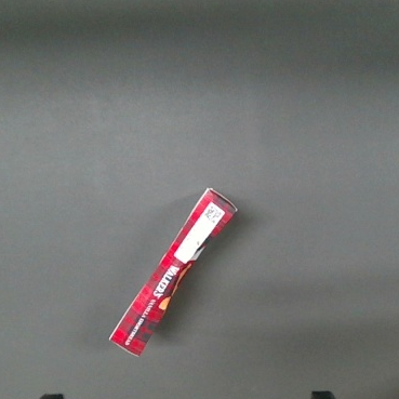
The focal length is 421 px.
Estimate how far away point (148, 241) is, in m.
0.56
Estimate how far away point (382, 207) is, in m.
0.56
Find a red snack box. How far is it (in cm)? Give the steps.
Location: (173, 272)
Opposite edges: (122, 347), (223, 197)
Span in the image = sqrt((223 - 122)^2 + (347 - 197)^2) = 181 px
Physical span ≈ 22.0 cm
Distance from the camera = focal length * physical span / span in the image = 421 * 22.0 / 181 = 51.2 cm
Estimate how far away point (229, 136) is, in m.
0.55
